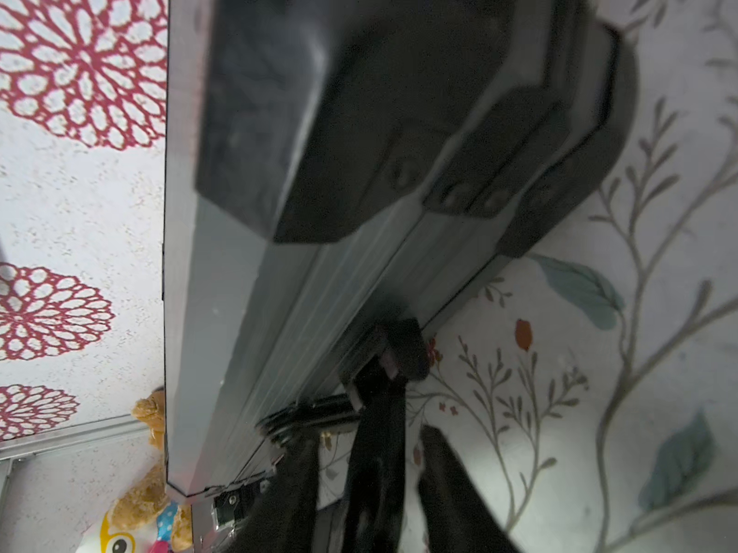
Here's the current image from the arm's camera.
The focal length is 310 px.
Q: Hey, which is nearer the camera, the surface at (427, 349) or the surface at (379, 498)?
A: surface at (379, 498)
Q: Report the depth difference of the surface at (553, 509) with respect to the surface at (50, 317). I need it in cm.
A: -35.8
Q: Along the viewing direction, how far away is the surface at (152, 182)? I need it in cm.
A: 38.1
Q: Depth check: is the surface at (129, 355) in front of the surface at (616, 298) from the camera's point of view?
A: Nope.
